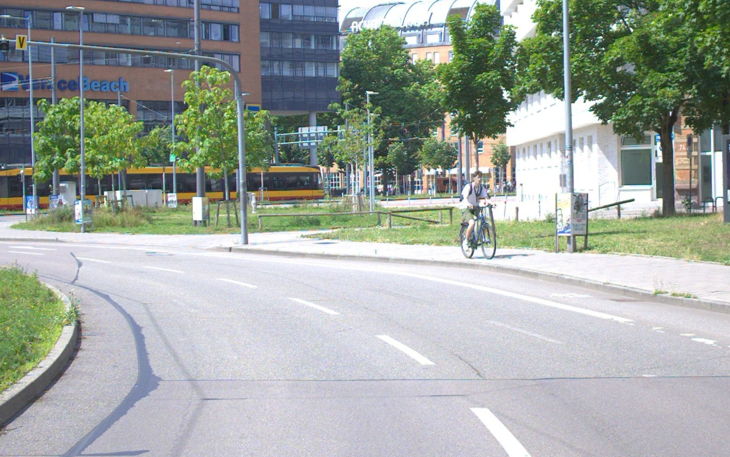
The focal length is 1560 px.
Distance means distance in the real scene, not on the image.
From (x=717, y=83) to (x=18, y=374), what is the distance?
32.3 metres

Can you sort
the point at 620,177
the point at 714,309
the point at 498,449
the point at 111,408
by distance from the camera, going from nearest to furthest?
the point at 498,449
the point at 111,408
the point at 714,309
the point at 620,177

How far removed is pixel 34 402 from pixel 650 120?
39997mm

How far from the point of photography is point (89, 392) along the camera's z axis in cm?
1257

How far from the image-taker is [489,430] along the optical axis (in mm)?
10522

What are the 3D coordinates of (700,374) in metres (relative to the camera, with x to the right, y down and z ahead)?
(3.00, 1.29, 13.91)

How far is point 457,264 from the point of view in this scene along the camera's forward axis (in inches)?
1275

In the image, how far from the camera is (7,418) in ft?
33.3

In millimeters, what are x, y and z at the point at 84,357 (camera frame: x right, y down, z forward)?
(-2697, 1228, 15024)

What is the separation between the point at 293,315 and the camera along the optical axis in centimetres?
2057

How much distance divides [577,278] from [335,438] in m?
17.0

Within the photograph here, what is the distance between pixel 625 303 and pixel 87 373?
1113 cm

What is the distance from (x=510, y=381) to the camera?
1338cm

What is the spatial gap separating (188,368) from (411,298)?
31.9ft

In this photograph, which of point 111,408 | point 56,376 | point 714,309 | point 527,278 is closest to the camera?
point 111,408

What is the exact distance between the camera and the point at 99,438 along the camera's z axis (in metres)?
10.2

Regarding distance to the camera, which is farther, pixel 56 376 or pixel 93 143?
pixel 93 143

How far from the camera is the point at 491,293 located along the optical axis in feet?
81.7

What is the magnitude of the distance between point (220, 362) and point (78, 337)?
1892mm

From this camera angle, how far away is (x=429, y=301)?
76.5ft

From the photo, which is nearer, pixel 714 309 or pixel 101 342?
pixel 101 342

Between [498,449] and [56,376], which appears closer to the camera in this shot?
[498,449]

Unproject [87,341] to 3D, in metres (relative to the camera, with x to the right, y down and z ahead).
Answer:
(-2.85, 1.15, 16.03)
